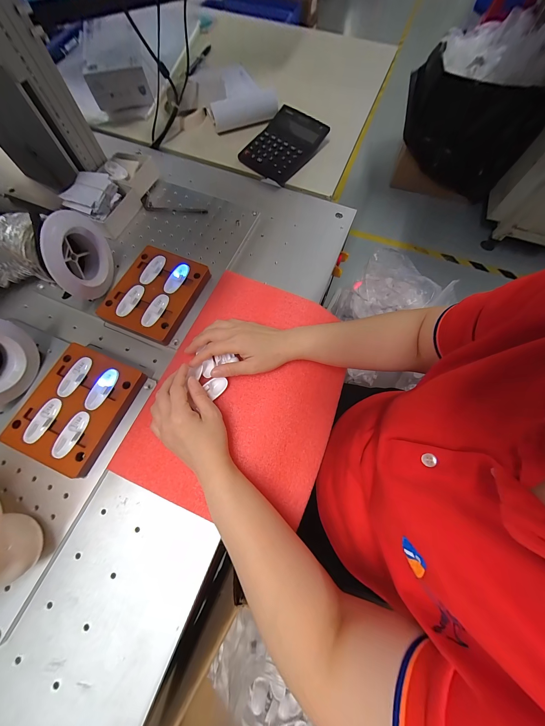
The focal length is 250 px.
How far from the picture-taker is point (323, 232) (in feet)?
1.59

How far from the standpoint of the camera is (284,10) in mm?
1409

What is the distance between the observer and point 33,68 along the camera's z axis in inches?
13.62

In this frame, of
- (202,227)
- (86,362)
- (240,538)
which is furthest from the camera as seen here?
(202,227)

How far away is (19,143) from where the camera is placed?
440mm

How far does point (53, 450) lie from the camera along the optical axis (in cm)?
31.1

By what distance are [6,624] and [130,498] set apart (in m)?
0.16

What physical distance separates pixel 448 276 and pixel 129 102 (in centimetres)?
148.9

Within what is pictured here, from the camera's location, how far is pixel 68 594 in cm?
28.7

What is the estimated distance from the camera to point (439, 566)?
17.3 centimetres

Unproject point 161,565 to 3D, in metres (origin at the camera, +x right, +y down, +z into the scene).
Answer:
(-0.131, 0.240, 0.295)

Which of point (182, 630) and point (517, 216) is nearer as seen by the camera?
point (182, 630)

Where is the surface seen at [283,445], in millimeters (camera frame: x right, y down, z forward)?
(15, 113, 343)

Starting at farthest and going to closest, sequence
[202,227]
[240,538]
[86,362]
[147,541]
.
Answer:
[202,227] → [86,362] → [147,541] → [240,538]

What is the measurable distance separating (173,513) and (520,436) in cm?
35.3

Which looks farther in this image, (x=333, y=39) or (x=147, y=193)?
(x=333, y=39)

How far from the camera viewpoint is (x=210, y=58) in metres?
0.66

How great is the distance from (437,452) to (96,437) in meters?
0.39

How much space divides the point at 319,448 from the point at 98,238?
1.509 feet

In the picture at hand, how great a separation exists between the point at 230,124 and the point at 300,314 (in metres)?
0.52

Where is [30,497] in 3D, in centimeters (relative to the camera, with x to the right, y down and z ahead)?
(-30.2, 16.8, 31.1)

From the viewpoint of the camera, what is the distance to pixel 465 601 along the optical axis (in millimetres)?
154
